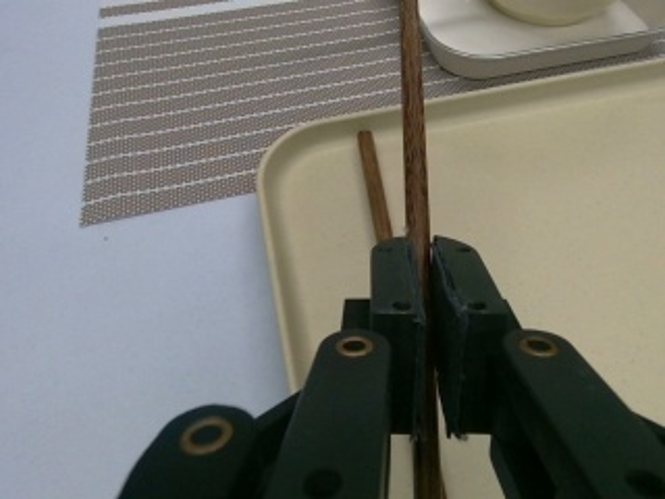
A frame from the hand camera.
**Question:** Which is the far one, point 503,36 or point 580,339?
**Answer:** Point 503,36 is deeper.

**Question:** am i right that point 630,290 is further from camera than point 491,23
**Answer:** No.

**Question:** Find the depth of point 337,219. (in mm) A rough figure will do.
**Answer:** It's roughly 190 mm from the lens.

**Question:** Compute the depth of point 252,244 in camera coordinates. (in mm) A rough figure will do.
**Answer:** The depth is 190 mm.

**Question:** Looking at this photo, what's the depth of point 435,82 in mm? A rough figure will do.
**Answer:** About 239 mm from the camera.

